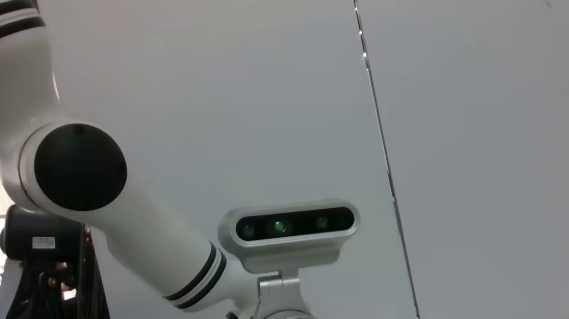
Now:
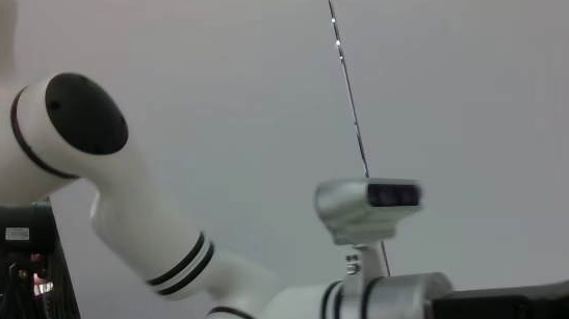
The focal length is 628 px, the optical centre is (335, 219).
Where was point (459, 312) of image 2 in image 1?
moved
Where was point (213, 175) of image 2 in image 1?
[242, 189]
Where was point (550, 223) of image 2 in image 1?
out of view
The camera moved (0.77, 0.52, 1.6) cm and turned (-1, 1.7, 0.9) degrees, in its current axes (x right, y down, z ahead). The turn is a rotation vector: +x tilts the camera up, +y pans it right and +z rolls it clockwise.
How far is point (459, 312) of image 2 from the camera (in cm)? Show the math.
Same point in image 1: it moved, so can't triangulate
Depth ~ 43.7 cm
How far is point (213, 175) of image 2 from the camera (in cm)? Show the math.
Same point in image 1: (242, 189)
Lens distortion: small
Corrected for the turn = (242, 189) rotated by (1, -1.7, -0.9) degrees = (222, 179)
Parallax in x = 222 - 213 = 9 px, too small to triangulate
Depth ~ 80.5 cm
